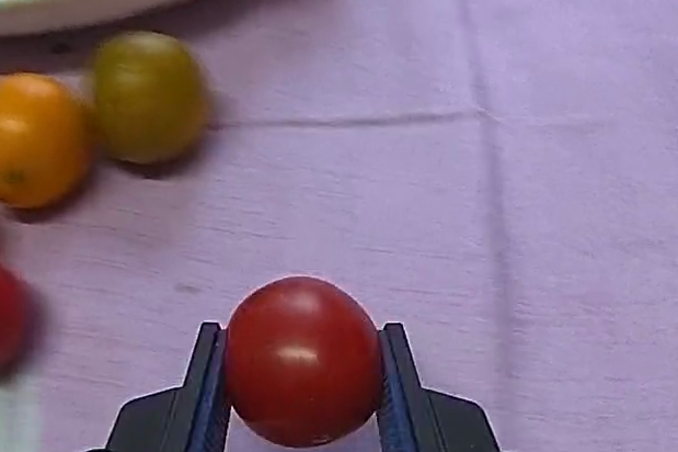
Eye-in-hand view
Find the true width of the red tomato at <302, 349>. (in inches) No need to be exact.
Around 1 inch
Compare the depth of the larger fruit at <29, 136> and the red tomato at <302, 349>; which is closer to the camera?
The red tomato
